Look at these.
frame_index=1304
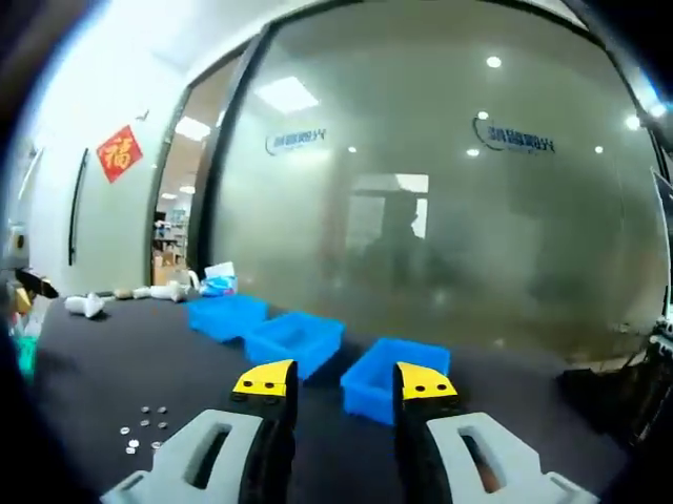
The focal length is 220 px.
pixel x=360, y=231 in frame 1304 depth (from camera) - 54 cm
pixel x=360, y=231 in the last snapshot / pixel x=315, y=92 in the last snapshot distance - 52 cm
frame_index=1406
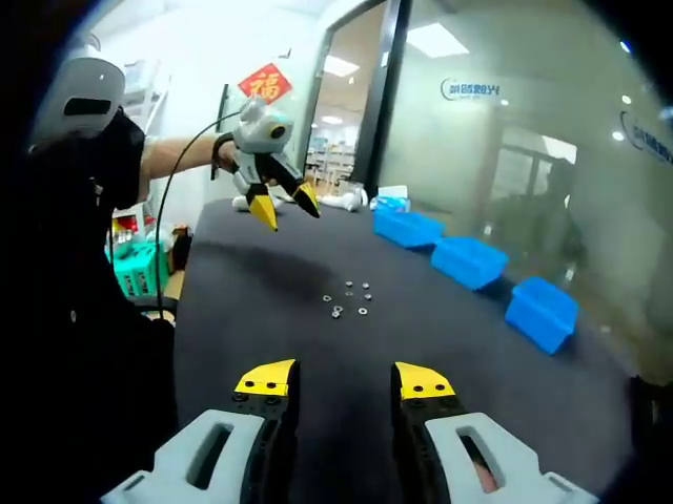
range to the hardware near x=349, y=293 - 28 cm
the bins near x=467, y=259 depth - 35 cm
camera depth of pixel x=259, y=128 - 24 cm
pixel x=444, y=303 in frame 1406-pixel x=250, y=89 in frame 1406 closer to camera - pixel x=444, y=303 in frame 1406
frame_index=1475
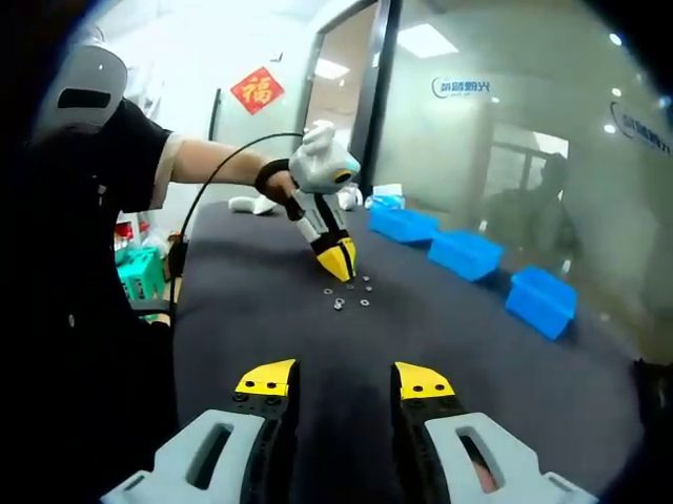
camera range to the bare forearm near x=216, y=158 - 26 cm
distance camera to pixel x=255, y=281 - 26 cm
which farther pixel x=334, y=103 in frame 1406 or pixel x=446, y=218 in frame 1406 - pixel x=334, y=103 in frame 1406
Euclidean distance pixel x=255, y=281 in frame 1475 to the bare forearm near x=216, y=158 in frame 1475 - 20 cm
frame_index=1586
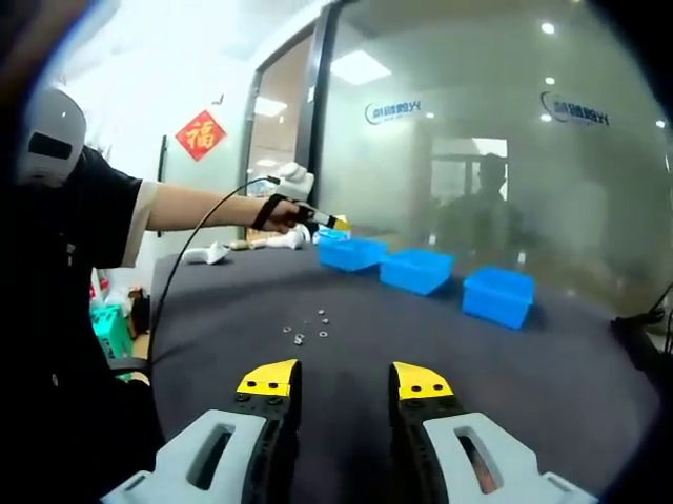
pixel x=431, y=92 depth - 55 cm
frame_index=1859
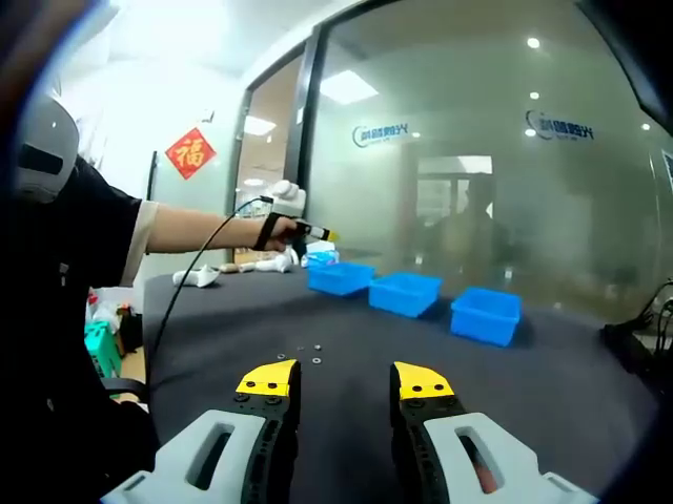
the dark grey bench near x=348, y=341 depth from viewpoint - 31 cm
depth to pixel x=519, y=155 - 43 cm
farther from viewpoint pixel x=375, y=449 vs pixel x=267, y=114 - pixel x=267, y=114
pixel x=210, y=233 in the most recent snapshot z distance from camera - 35 cm
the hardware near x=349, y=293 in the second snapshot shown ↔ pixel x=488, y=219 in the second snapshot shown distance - 52 cm
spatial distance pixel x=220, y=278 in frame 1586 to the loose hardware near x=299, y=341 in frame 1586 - 28 cm
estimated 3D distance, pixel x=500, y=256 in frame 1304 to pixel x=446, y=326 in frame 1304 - 20 cm
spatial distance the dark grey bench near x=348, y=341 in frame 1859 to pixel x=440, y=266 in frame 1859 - 44 cm
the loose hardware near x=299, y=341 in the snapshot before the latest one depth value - 24 cm
